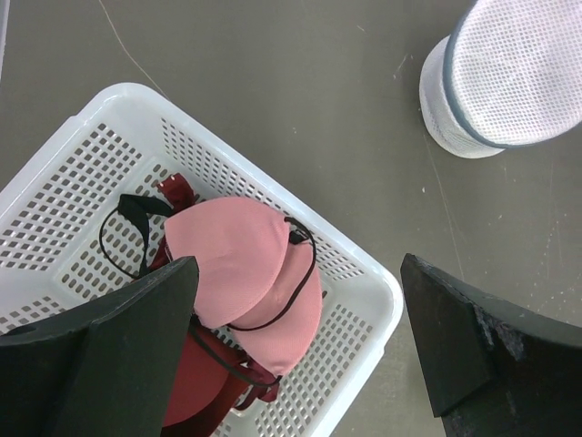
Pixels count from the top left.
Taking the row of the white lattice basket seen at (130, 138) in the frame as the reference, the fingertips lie below it.
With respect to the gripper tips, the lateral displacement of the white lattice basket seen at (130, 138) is 17.5 cm left.
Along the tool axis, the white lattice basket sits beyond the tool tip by 21.7 cm.
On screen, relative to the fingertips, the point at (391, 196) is higher.
